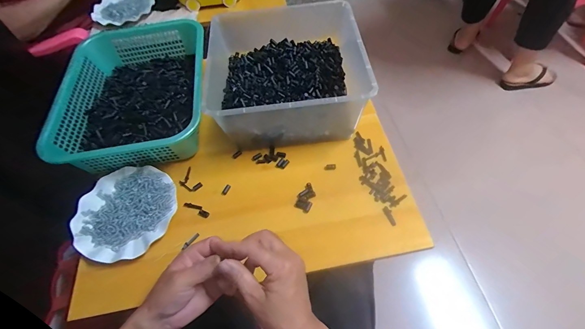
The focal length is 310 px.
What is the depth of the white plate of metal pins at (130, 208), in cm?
56.3
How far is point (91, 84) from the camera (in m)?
0.627
